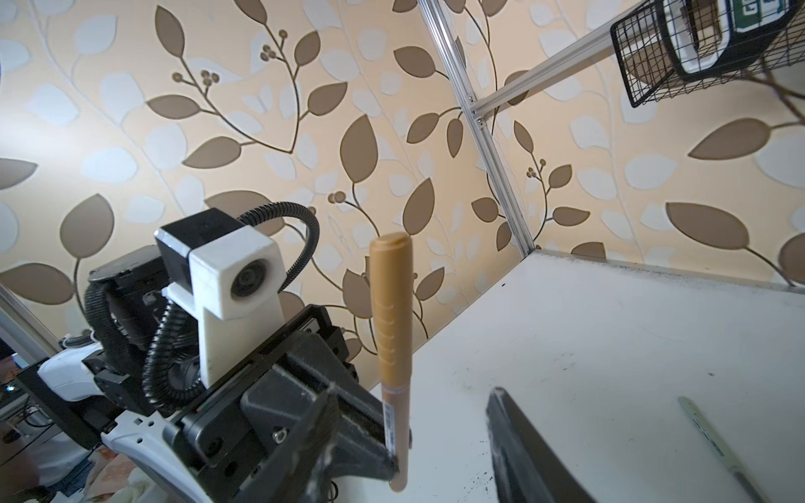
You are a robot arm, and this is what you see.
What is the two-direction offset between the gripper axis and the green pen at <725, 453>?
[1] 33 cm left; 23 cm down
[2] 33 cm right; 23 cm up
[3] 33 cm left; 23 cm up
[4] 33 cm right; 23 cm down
4
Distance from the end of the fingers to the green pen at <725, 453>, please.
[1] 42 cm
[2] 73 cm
1
